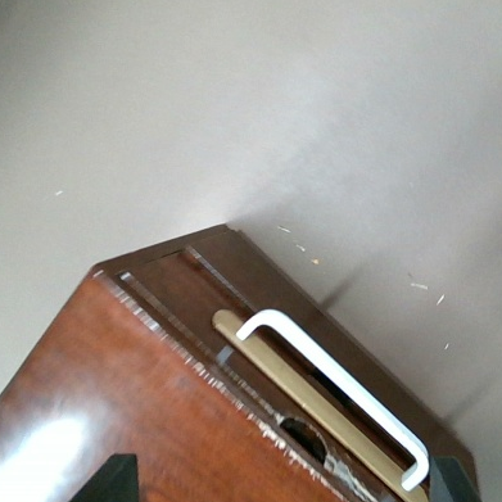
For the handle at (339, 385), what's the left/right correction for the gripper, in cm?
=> right by 2.5 centimeters
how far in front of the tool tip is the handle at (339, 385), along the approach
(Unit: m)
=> 0.172 meters
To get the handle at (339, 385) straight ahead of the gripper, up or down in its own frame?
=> down
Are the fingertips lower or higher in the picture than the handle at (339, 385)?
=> lower
